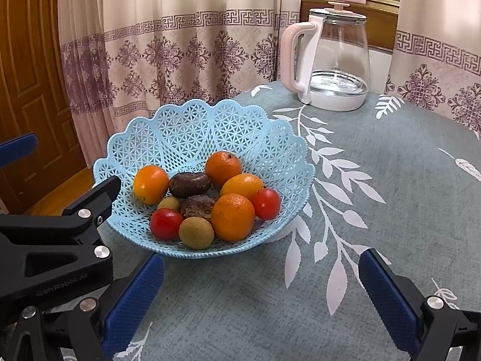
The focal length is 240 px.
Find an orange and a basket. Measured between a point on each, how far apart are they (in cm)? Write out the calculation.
Orange: pixel (232, 217), depth ≈ 18.8 cm
Basket: pixel (199, 127), depth ≈ 30.3 cm
Difference in the image plane ≈ 11.3 cm
Depth difference = 30.3 - 18.8 = 11.5 cm
Total distance = sqrt(difference in the image plane^2 + depth difference^2) = sqrt(11.3^2 + 11.5^2) = 16.1 cm
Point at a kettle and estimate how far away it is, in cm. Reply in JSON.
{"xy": [337, 68], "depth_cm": 40.4}
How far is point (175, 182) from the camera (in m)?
0.225
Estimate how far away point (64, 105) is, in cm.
119.4
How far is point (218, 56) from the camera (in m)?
0.702
